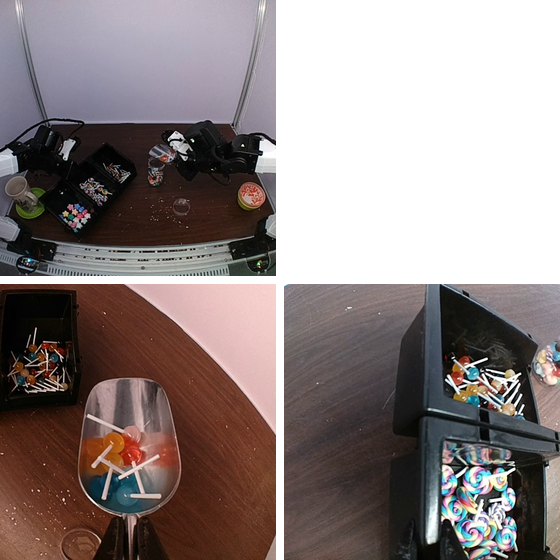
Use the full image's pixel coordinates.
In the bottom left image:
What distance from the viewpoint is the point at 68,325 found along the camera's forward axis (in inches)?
10.31

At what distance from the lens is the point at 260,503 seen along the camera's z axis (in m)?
0.392

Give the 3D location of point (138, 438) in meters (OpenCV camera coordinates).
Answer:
(0.000, 0.011, 0.129)

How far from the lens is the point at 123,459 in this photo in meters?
0.121

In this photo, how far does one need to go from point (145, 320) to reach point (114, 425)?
443mm

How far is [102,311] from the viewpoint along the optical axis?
43.9cm

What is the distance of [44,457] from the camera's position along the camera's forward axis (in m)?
0.274

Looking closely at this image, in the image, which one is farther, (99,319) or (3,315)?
(99,319)

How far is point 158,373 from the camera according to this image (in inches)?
16.42

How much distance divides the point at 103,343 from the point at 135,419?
322 millimetres

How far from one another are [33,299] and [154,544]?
32.8 cm

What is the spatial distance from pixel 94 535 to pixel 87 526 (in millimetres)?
18

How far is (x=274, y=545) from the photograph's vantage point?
1.177 ft

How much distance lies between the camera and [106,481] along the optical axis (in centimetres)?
10.7

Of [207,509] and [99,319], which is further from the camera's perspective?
[99,319]

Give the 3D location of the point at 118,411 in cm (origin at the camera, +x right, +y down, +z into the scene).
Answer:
(-1.3, -0.7, 13.6)

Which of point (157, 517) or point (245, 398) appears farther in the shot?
point (245, 398)

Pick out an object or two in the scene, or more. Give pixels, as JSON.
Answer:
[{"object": "clear scoop", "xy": [127, 445]}]
